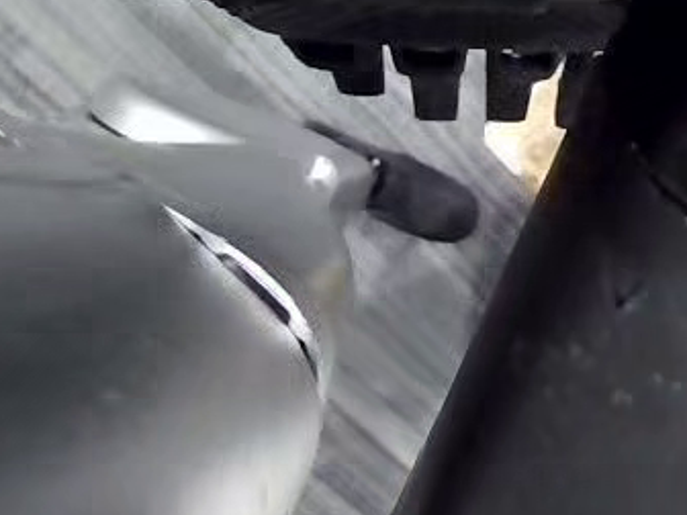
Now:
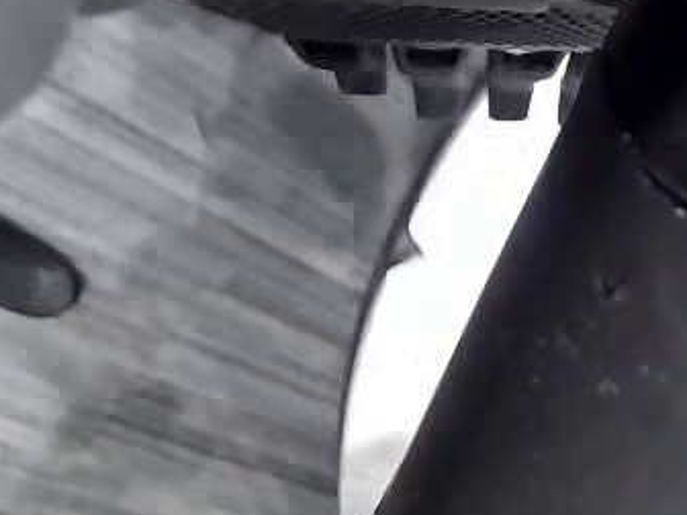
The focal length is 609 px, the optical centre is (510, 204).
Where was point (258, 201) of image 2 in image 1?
[372, 389]
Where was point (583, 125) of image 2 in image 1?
on the gripper
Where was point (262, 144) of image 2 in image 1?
[391, 337]
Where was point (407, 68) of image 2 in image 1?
on the gripper
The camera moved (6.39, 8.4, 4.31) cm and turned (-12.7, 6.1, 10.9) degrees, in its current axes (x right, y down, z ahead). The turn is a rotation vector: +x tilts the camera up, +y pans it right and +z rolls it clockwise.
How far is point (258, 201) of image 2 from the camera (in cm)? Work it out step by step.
Match in image 1: (372, 389)
Lens distortion: small
Corrected for the turn = (372, 389) rotated by (12.7, -6.1, -10.9) degrees = (335, 280)
Parallax in y = 280 - 201 = 79 px
Pixels from centre = 280 - 204 = 76 px
Depth = (focal length * move down - pixels from centre * move ahead) / parallax = (609 * 8.4 - 76 * 4.31) / 79 = (5115.6 - 327.56) / 79 = 4788.04 / 79 = 60.6 cm
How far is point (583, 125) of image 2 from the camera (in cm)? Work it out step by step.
Match in image 1: it moves with the camera, so can't triangulate
Depth by eye ~ 6.9 cm
